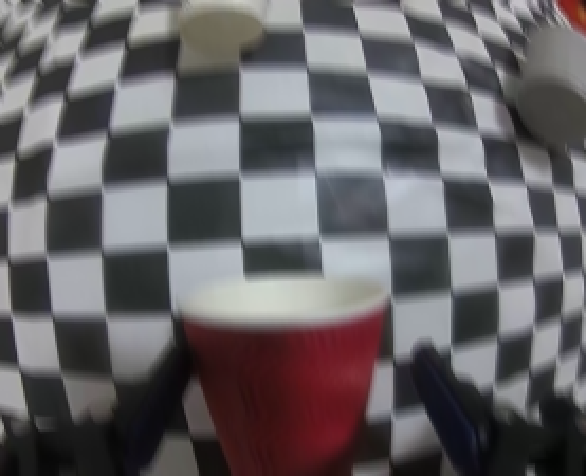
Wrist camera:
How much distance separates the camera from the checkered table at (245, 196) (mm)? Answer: 183 mm
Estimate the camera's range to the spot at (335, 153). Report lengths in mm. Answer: 191 mm
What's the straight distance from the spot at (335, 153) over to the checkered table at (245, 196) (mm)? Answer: 61 mm
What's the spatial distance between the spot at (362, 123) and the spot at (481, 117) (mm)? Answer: 109 mm
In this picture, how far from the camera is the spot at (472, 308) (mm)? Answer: 192 mm
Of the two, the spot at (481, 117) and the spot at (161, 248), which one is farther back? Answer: The spot at (481, 117)
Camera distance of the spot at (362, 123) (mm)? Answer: 196 mm
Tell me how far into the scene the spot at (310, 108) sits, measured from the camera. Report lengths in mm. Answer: 193 mm
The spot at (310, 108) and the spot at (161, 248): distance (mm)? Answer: 126 mm
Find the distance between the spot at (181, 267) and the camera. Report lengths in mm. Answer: 174 mm
